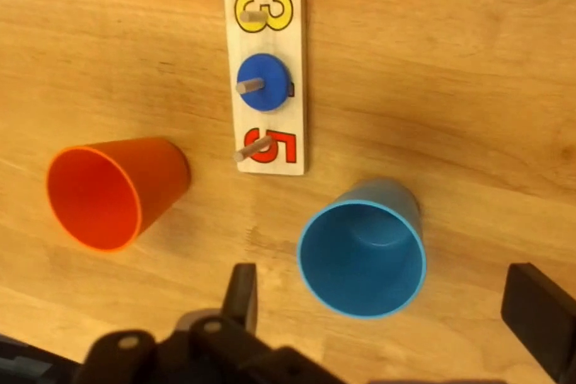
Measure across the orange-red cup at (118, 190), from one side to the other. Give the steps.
Actual size ≈ 7.4 cm
Opposite edges: (112, 142), (126, 246)
Apparent size = √((126 − 112)² + (246 − 142)²) = 105 px
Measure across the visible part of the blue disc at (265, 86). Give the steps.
Actual size ≈ 3.8 cm
Opposite edges: (257, 54), (272, 109)
Apparent size = √((272 − 257)² + (109 − 54)²) = 57 px
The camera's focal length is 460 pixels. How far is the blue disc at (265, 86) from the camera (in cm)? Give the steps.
Depth = focal length × actual size / apparent size = 460 × 3.8 / 57 = 30.7 cm
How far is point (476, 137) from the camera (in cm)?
30.5
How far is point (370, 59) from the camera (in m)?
0.308
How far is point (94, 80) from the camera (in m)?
0.380
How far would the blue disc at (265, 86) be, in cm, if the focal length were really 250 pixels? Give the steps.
Depth = focal length × actual size / apparent size = 250 × 3.8 / 57 = 16.7 cm
